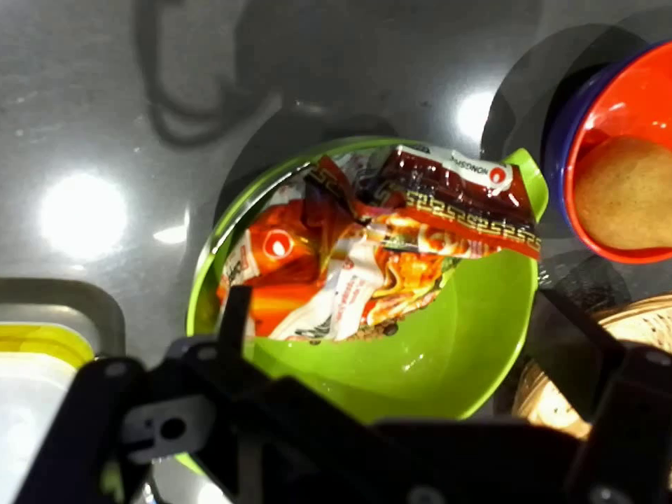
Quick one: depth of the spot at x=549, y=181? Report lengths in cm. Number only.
34.0
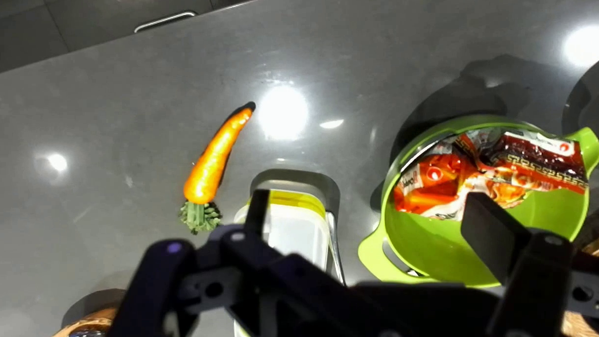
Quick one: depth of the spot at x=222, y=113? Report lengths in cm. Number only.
42.8
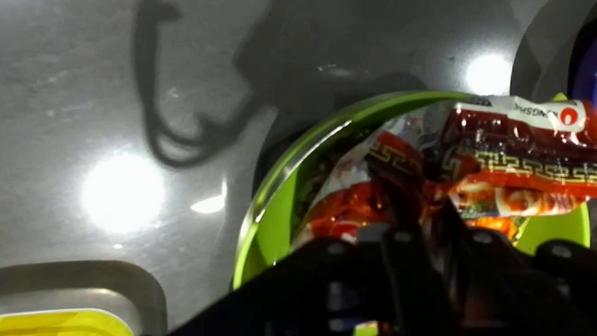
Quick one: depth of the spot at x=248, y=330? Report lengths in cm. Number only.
9.2
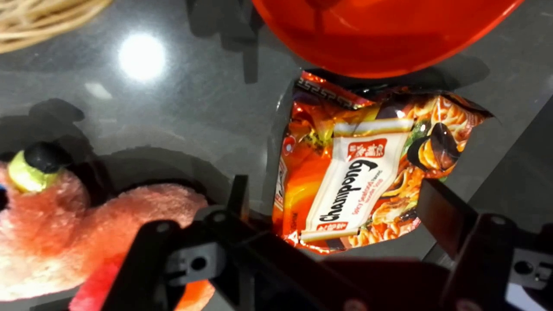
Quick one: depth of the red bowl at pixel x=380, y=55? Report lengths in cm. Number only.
15.3
